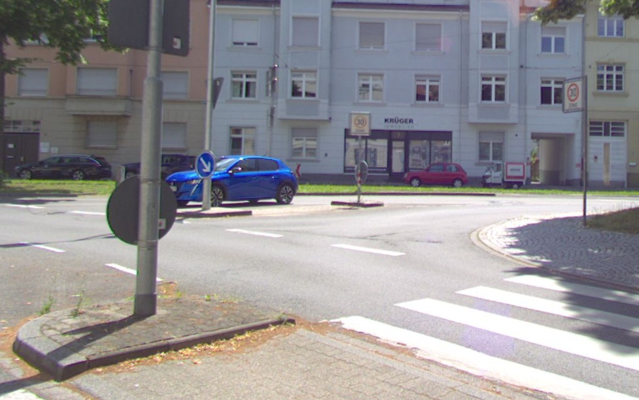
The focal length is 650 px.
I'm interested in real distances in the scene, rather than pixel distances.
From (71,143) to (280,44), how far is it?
14.1 m

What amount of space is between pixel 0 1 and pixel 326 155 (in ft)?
69.7

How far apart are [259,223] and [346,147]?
1068 inches

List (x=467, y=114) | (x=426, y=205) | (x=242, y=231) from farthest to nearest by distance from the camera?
(x=467, y=114)
(x=426, y=205)
(x=242, y=231)

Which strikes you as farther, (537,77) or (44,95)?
(44,95)

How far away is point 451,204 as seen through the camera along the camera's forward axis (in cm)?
2030

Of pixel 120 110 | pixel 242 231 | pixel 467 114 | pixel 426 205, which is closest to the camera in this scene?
pixel 242 231

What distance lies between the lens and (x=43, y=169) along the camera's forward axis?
126ft

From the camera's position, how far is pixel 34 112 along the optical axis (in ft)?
141

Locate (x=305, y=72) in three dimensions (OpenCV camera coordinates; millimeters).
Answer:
(-768, -7542, 39873)

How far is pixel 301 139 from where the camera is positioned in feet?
136

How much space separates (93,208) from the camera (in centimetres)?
1821

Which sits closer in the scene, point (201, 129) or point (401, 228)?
point (401, 228)

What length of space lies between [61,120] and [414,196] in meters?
26.8

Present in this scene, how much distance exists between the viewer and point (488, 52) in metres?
38.1

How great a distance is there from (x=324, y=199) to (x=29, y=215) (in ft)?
29.6

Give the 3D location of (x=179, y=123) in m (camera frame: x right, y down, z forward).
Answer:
(-8.46, -4.67, 42.01)

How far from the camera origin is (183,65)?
4160cm

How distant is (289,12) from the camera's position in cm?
3969

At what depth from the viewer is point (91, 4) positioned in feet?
84.1

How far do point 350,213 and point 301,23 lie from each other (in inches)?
1000

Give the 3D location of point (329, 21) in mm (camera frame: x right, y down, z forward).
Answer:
(647, -10644, 39846)

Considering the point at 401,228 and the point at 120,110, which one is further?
the point at 120,110
